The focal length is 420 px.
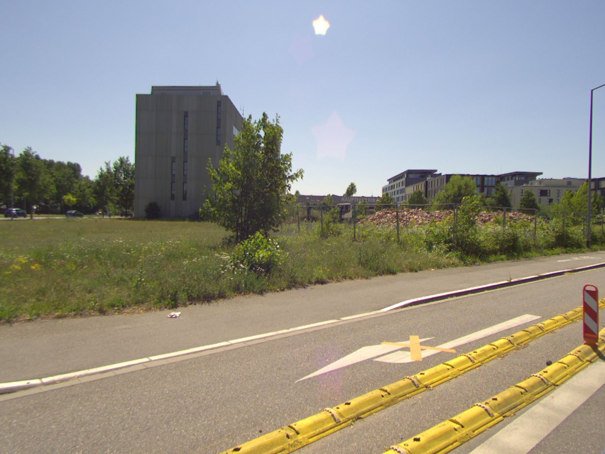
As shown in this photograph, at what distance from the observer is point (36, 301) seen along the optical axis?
632 cm

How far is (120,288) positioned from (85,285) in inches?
28.2

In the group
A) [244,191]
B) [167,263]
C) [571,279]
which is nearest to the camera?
[167,263]

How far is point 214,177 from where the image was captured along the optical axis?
55.3ft

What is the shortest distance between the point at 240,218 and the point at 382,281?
9132 mm

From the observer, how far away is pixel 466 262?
535 inches

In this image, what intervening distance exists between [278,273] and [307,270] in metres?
0.77

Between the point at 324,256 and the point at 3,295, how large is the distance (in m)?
7.44

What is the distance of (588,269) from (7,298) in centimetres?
1580

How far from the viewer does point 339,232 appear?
77.0 ft

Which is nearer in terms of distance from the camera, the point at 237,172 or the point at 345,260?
the point at 345,260

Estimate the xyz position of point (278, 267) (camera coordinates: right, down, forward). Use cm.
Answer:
(-53, 84, 913)

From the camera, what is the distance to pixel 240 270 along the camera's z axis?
841 cm

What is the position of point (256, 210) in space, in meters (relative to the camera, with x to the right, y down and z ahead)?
(-1.86, -0.65, 16.82)

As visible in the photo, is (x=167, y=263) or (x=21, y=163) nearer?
(x=167, y=263)

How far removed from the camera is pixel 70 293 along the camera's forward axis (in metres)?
6.58

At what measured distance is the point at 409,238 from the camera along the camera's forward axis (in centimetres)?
1855

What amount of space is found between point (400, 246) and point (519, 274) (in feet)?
18.2

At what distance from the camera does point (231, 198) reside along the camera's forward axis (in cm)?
1586

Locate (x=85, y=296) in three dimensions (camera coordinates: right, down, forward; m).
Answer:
(-3.41, 1.05, 6.59)

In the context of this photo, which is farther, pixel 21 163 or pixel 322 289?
pixel 21 163

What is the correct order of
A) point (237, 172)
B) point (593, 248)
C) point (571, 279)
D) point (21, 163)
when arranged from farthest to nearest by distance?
point (21, 163), point (593, 248), point (237, 172), point (571, 279)

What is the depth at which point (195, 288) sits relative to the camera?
24.2 feet
